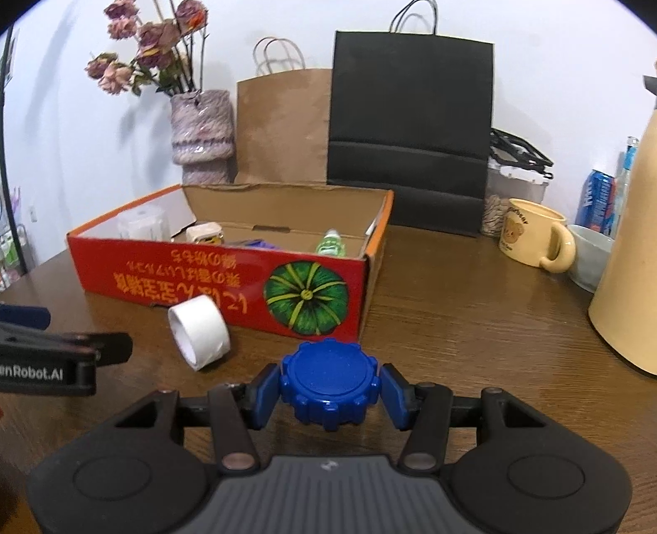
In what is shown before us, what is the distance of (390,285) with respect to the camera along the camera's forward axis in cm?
30.9

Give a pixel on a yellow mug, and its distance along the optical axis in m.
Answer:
(533, 243), 0.361 m

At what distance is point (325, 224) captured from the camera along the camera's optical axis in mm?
427

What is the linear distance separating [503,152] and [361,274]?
0.40m

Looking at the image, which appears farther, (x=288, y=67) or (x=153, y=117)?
(x=153, y=117)

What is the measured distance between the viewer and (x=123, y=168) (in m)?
0.75

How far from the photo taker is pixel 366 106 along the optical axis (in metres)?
0.44

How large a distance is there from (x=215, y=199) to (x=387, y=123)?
0.29m

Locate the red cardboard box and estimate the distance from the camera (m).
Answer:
(230, 276), 0.215 m

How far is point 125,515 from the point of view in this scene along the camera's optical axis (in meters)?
0.03

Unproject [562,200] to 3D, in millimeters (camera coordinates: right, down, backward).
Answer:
(478, -151, -493)

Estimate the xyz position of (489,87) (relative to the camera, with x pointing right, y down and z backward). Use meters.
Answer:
(0.240, -0.279, -0.364)

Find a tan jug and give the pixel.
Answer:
[633,255]

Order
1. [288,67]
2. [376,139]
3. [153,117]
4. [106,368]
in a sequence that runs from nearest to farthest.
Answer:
[106,368], [376,139], [288,67], [153,117]

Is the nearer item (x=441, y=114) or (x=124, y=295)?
(x=124, y=295)

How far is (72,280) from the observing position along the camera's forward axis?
31.0 centimetres

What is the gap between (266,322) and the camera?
22.8 centimetres

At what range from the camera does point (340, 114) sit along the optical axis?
456 mm

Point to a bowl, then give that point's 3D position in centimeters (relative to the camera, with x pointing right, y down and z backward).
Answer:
(589, 257), at (33.7, -2.4, -29.4)

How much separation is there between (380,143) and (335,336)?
352 millimetres

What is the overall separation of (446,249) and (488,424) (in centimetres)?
37.1

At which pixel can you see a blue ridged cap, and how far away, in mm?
(328, 381), 134 mm
